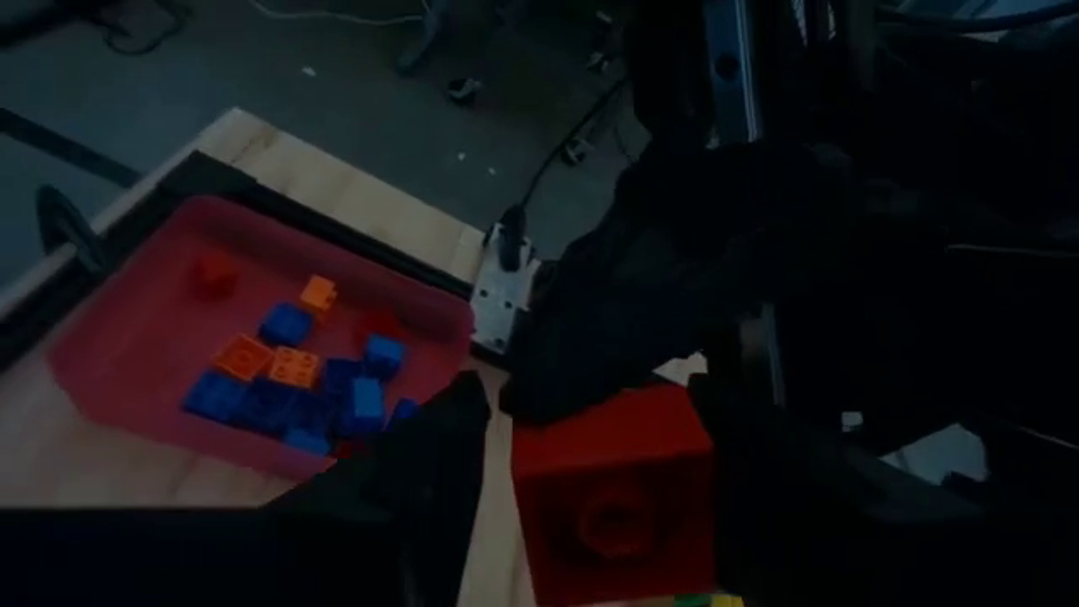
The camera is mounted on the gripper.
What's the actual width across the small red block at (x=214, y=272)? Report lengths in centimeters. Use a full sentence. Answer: A gripper closing on the small red block at (x=214, y=272) needs an opening of about 4 cm.
